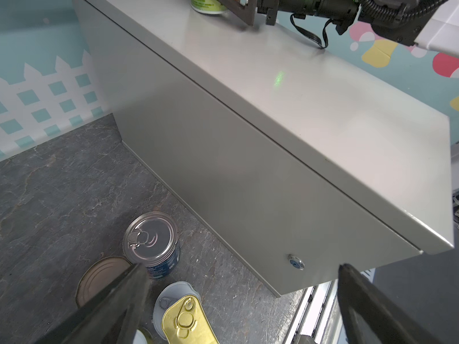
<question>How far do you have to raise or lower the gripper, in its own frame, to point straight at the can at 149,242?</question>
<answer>Down 16 cm.</answer>
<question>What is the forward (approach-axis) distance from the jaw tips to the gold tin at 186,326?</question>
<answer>Roughly 8 cm.</answer>
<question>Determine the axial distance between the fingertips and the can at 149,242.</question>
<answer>Roughly 17 cm.</answer>
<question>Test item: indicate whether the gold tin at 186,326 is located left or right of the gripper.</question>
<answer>Left.</answer>
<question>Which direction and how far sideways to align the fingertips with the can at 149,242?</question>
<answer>Left 15 cm.</answer>
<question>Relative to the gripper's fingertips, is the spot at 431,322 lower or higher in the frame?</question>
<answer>Lower.</answer>
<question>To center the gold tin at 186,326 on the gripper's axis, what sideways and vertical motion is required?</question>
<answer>Left 7 cm, then down 22 cm.</answer>
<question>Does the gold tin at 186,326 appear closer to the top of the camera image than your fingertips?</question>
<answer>No.</answer>
